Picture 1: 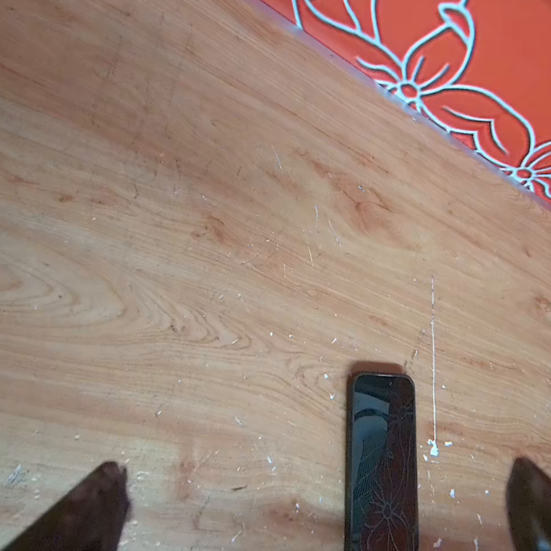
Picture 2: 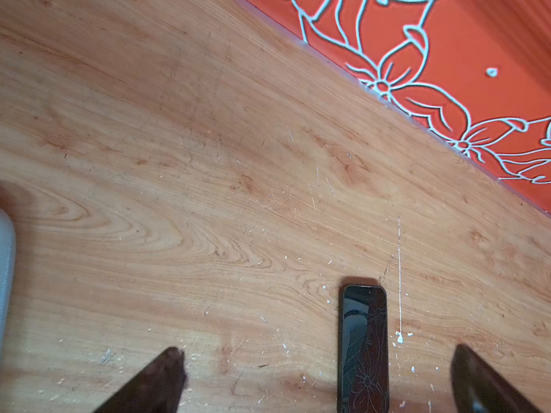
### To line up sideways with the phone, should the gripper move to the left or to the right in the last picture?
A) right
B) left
A) right

